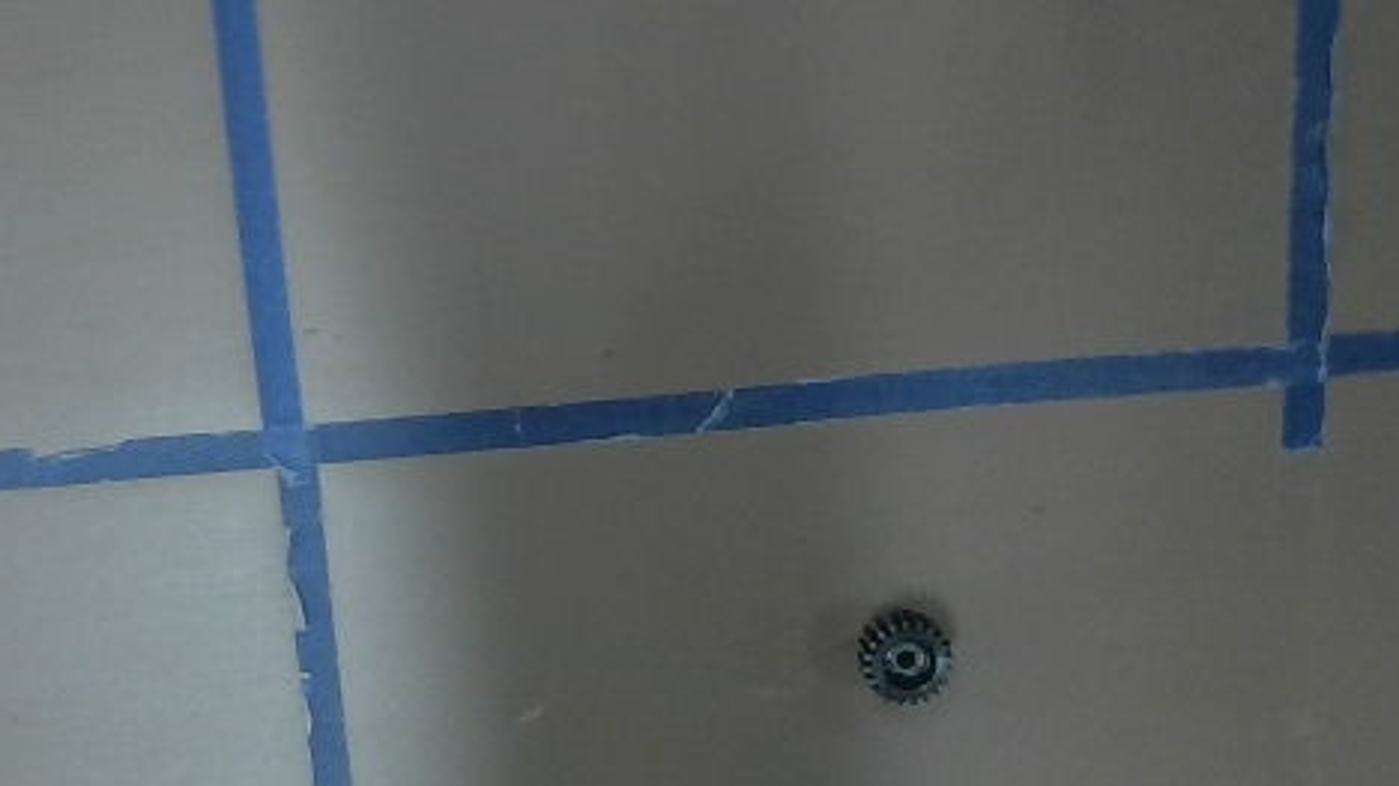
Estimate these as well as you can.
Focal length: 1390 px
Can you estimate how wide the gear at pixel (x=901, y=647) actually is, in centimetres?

2.2

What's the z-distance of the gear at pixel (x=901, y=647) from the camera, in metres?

0.337

